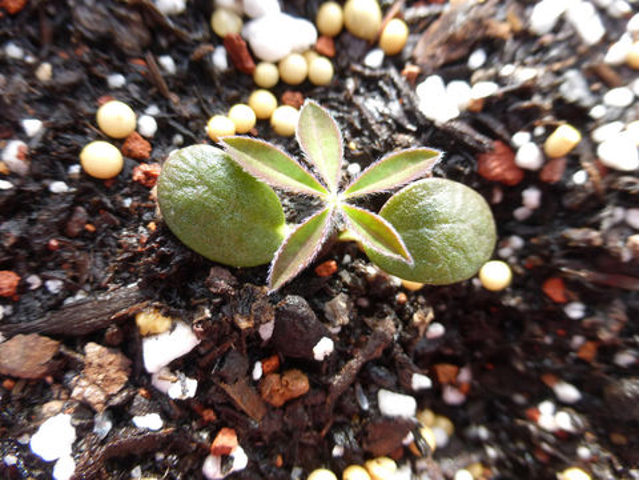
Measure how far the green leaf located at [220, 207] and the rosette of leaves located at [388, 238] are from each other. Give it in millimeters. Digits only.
14
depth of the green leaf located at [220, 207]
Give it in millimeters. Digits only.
50
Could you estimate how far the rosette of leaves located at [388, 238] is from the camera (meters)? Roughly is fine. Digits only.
0.05
